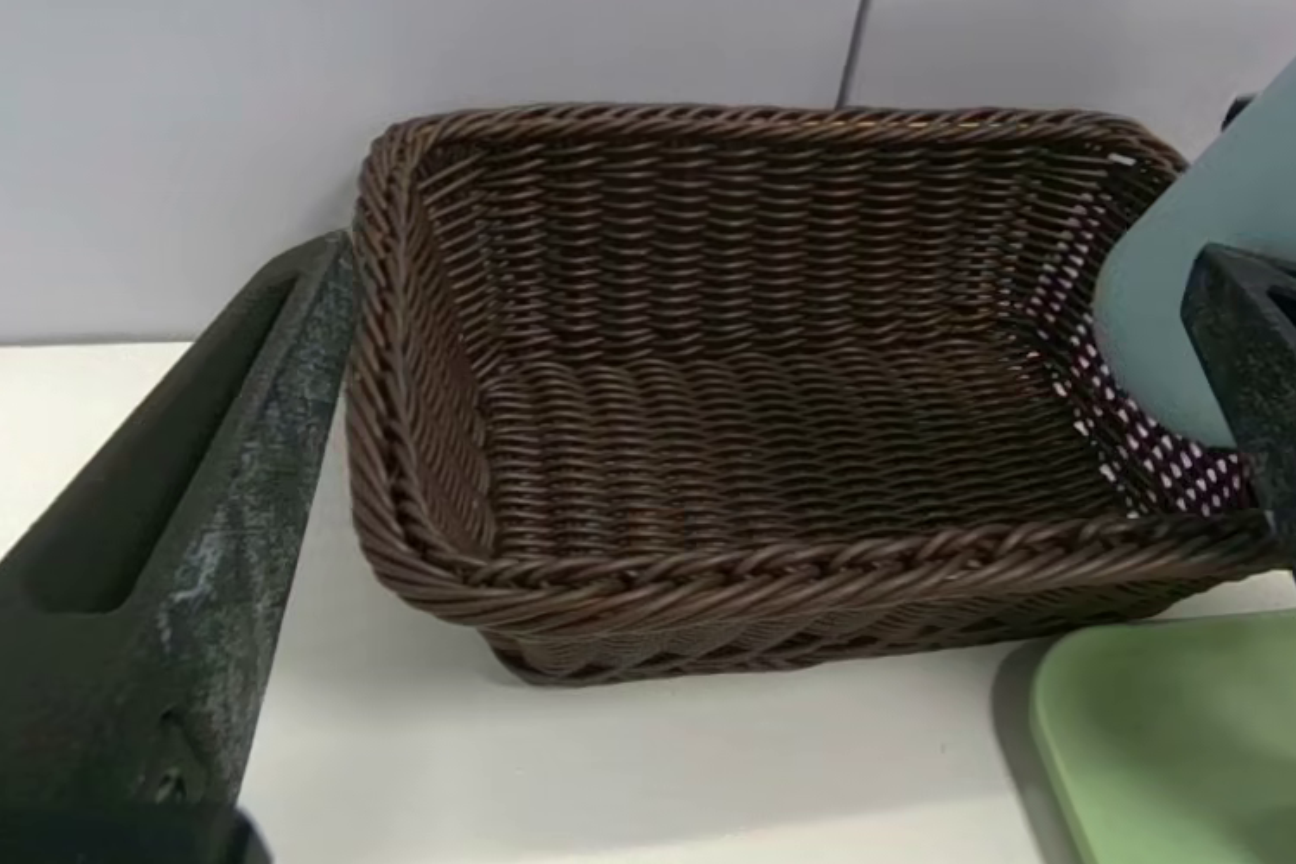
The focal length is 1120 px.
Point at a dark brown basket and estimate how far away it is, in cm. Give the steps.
Position in the image: (749, 436)
Endpoints: (781, 110), (823, 660)
Span in the image = √((823 − 781)² + (660 − 110)²) = 552 px
Physical span ≈ 18.6 cm
Distance from the camera = focal length × physical span / span in the image = 1120 × 18.6 / 552 = 37.7 cm
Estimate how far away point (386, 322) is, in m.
0.30
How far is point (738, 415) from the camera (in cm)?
42.1
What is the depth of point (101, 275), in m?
0.41
